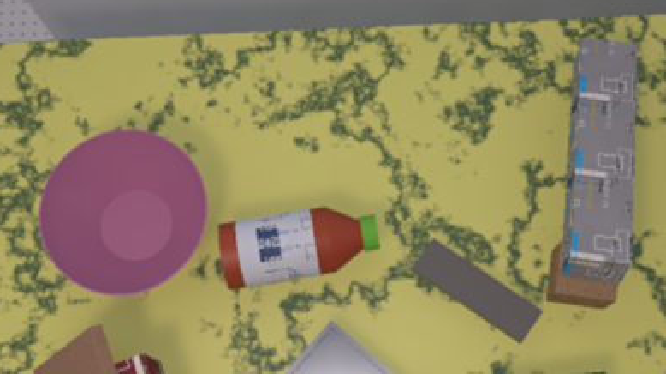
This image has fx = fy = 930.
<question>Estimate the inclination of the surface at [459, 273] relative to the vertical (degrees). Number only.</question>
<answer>90</answer>
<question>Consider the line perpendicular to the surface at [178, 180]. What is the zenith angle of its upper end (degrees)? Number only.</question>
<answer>50</answer>
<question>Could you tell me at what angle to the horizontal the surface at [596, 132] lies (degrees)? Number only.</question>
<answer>13</answer>
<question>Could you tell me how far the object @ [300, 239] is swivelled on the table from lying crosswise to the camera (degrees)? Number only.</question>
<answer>9</answer>
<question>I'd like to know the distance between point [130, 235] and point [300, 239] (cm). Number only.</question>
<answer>16.5</answer>
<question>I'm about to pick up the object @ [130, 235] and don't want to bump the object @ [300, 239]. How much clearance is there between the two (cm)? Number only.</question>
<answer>1.0</answer>
